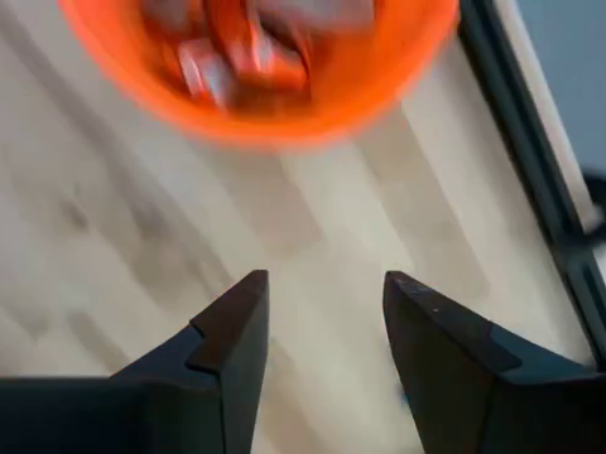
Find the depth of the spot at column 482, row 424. 62 mm
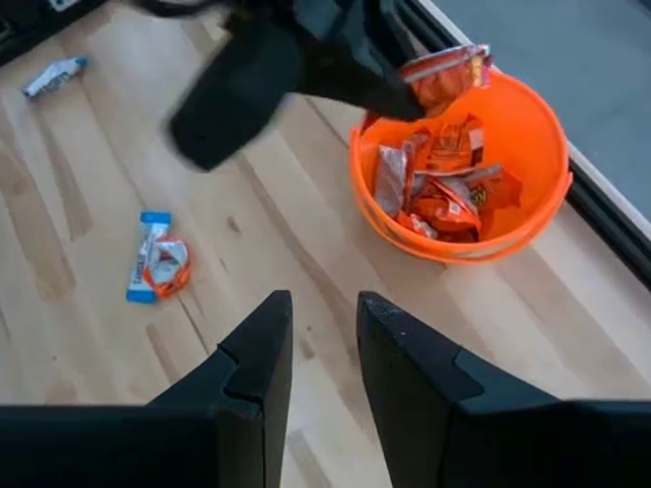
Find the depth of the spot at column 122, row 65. 521 mm
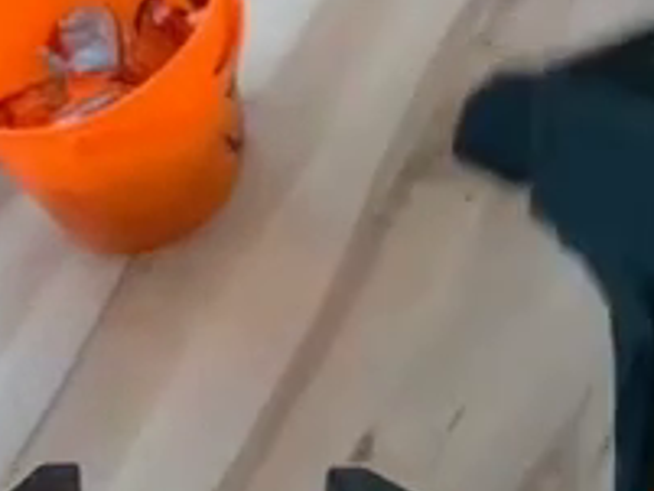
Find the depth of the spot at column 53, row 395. 480 mm
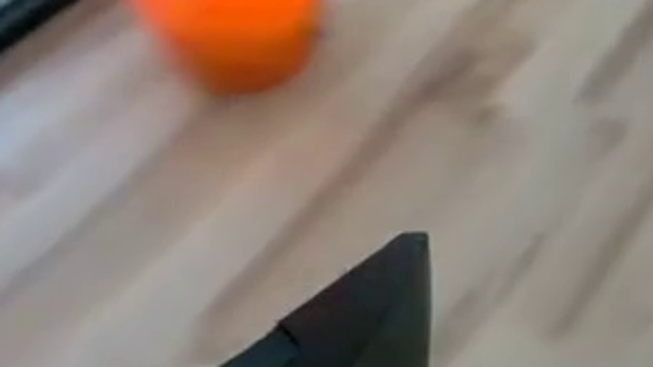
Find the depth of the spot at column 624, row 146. 472 mm
